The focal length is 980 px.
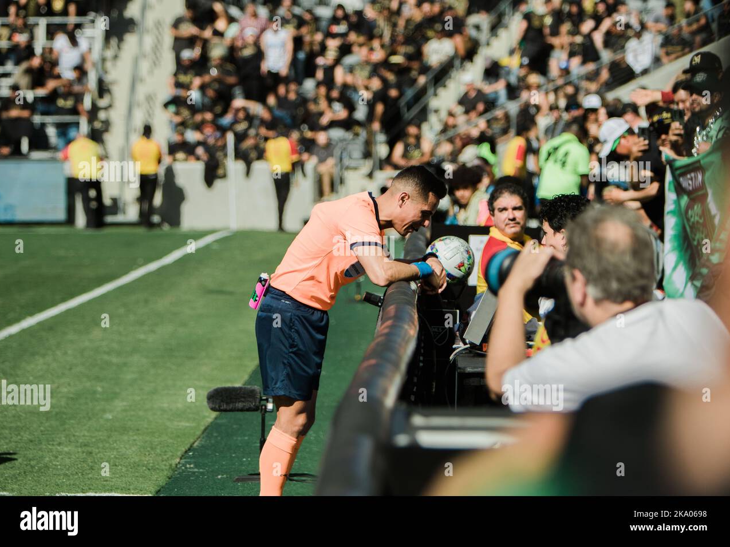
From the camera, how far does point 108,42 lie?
86.0ft

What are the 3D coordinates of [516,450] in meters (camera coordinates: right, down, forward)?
(0.38, 0.44, 2.45)

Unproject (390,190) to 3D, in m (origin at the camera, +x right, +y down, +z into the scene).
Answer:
(0.14, -0.43, 5.15)

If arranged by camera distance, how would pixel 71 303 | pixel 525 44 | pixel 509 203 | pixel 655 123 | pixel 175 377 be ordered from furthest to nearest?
pixel 525 44, pixel 71 303, pixel 175 377, pixel 655 123, pixel 509 203

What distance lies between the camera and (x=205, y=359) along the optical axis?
1018 cm

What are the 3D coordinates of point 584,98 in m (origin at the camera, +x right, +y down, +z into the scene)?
(2.80, -2.24, 12.54)

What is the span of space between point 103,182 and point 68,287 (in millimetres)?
9303

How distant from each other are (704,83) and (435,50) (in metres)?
18.0

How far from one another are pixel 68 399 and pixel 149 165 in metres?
13.1

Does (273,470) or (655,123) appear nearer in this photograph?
(273,470)

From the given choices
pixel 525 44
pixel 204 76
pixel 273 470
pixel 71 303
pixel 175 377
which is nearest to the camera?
pixel 273 470

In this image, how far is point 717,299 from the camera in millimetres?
5057

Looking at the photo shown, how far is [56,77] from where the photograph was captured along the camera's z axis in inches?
968

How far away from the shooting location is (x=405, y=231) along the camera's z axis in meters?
5.21

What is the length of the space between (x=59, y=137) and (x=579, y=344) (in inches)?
922

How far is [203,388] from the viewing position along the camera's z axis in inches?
351

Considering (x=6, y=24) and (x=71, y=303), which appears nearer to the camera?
(x=71, y=303)

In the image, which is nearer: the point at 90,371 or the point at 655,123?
the point at 655,123

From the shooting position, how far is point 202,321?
12.1 metres

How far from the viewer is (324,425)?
25.5 ft

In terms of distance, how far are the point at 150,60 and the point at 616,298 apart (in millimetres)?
24899

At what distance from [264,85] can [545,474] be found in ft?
73.3

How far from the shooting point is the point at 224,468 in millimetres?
6620
